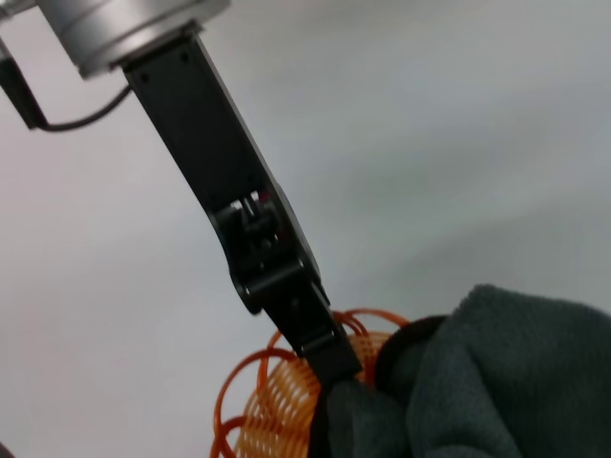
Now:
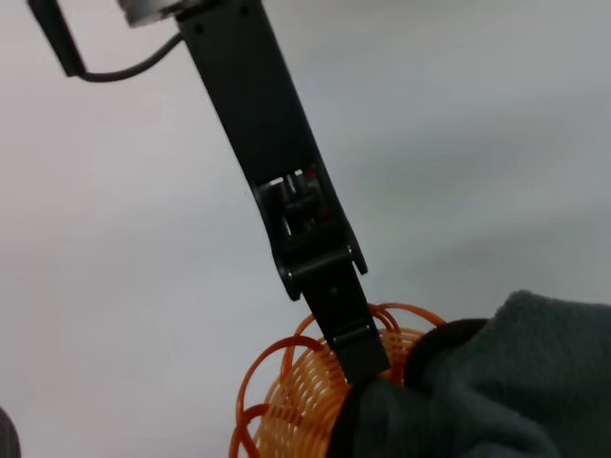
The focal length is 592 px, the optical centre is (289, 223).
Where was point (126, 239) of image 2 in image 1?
[113, 269]
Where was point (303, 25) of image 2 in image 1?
[266, 47]
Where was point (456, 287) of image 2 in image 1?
[437, 286]
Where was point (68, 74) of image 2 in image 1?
[30, 128]
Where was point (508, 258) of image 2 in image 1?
[483, 253]
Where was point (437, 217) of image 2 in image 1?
[412, 219]
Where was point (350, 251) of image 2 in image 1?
[302, 265]
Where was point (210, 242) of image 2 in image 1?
[195, 265]
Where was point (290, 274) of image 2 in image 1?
[248, 291]
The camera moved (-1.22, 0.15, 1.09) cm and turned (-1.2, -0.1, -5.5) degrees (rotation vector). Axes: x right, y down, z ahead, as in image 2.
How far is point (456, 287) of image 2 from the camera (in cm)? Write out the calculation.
In image 1: (437, 286)
Lens distortion: small
With the camera's turn undone = (437, 286) rotated by (1.2, 0.1, 5.5) degrees = (432, 287)
Disparity in x = 432 - 456 = -24 px
Pixels from centre = 432 - 289 = 143 px
Depth = (focal length × move right - pixels from centre × move ahead) / disparity = (592 × (-1.22) - 143 × 1.09) / (-24) = (-722.24 - 155.87) / (-24) = -878.11 / (-24) = 36.6 cm
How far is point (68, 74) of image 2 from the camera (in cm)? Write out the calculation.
In image 1: (30, 128)
Lens distortion: small
With the camera's turn undone = (30, 128) rotated by (1.2, 0.1, 5.5) degrees = (41, 91)
Disparity in x = 41 - 68 = -27 px
Pixels from centre = 41 - 289 = -248 px
Depth = (focal length × move right - pixels from centre × move ahead) / disparity = (592 × (-1.22) - (-248) × 1.09) / (-27) = (-722.24 - (-270.32)) / (-27) = -451.92 / (-27) = 16.7 cm
